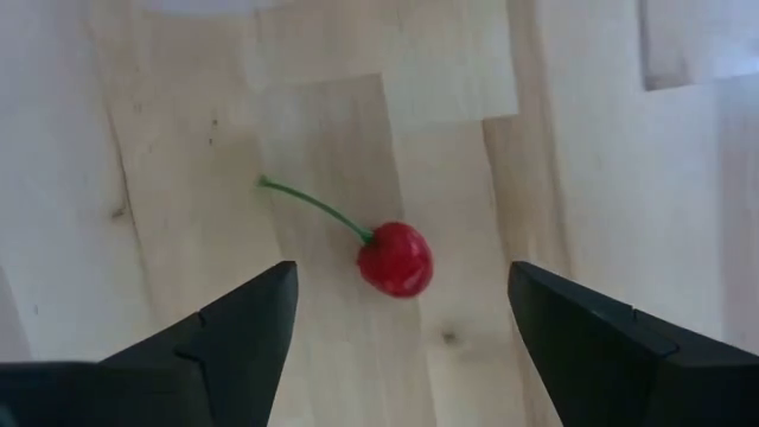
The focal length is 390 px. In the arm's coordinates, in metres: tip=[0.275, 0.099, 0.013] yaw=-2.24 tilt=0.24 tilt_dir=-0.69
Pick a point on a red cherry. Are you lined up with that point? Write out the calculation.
Red cherry: pixel (394, 257)
Going straight down, the gripper lands at: (411, 267)
Gap right in the image ≈ -0.006 m
Gap up in the image ≈ 0.003 m
Image right, in the arm's axes = (cos(yaw), sin(yaw)) = (cos(-2.24), sin(-2.24)) = (-0.620, -0.784)
Image up, in the arm's axes = (-sin(yaw), cos(yaw)) = (0.784, -0.620)
Move = gap right * image right + gap up * image up = -0.006 * (-0.620, -0.784) + 0.003 * (0.784, -0.620) = (0.006, 0.003) m
Goal = tip + move = (0.275, 0.099) + (0.006, 0.003) = (0.281, 0.102) m
Length of the move = sqrt(0.006^2 + 0.003^2) = 0.007 m
Lined up (within 0.02 m)? 0.007 < 0.02, so yes
